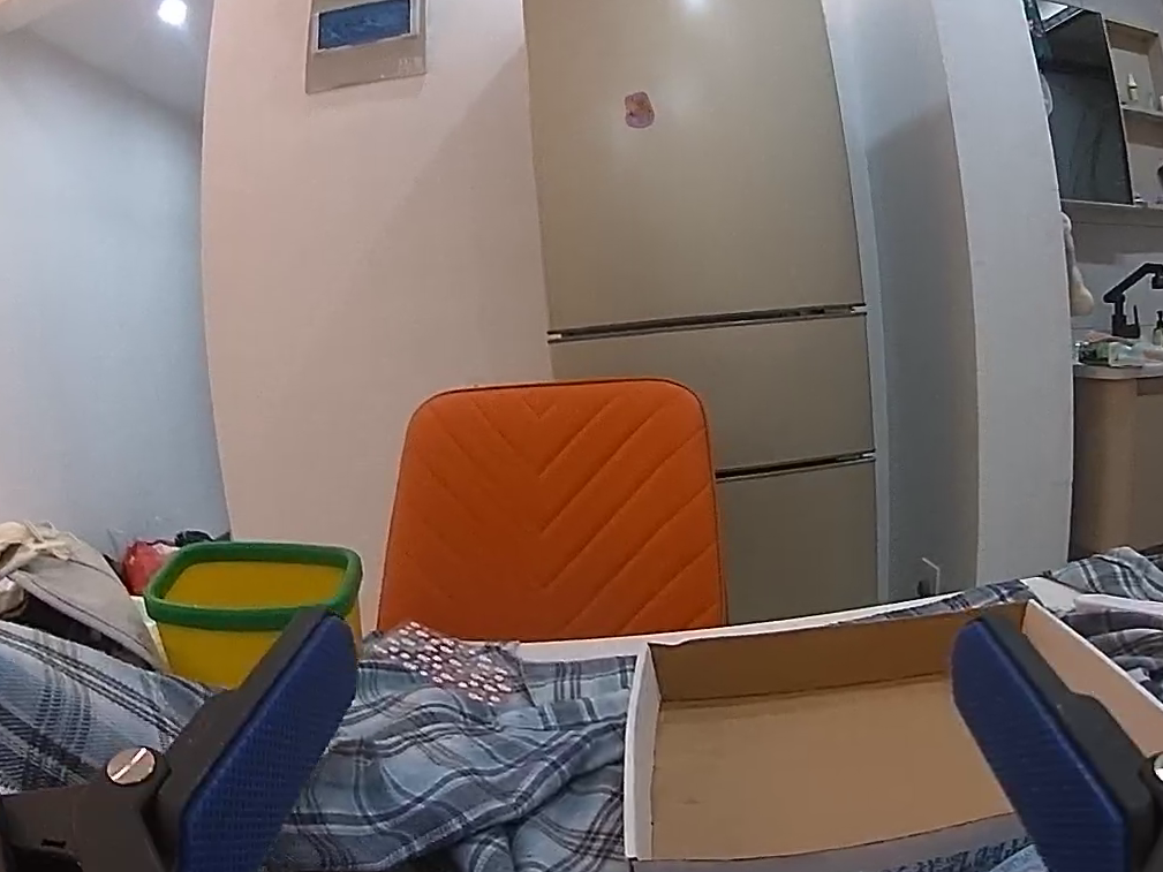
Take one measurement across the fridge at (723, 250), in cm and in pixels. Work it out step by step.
Actual size ≈ 51.0 cm
Edge pixels: (544, 265), (855, 240)
Size in pixels = √((855 - 544)² + (265 - 240)²) = 312 px
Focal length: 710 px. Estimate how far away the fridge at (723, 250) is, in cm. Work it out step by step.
Depth = focal length × actual size / size in pixels = 710 × 51.0 / 312 = 116.1 cm
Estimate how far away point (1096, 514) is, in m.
1.327
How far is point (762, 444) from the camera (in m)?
1.137
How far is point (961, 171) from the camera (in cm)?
119.1
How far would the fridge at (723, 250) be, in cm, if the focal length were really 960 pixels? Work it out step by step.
Depth = focal length × actual size / size in pixels = 960 × 51.0 / 312 = 156.9 cm
